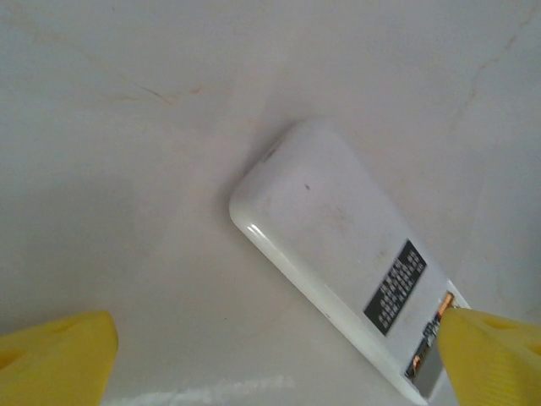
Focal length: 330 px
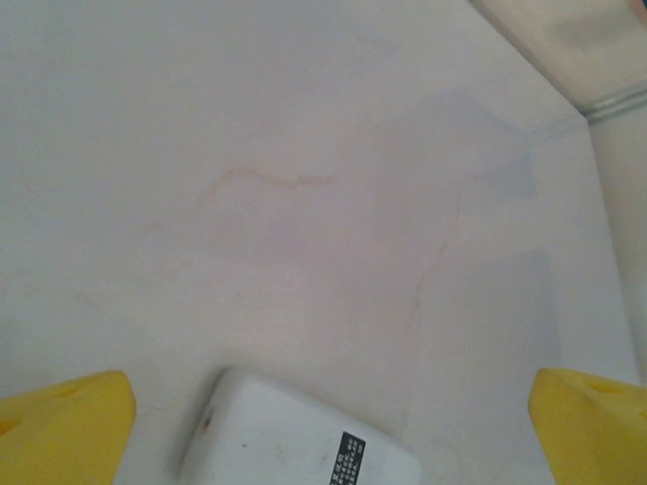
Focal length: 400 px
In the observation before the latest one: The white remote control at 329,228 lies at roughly 11.7 cm from the camera.
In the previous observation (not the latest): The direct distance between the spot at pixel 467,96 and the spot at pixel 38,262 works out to 21.8 cm.
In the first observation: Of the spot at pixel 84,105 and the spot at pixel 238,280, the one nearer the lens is the spot at pixel 84,105.
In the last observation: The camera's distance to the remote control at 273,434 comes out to 16.9 cm.
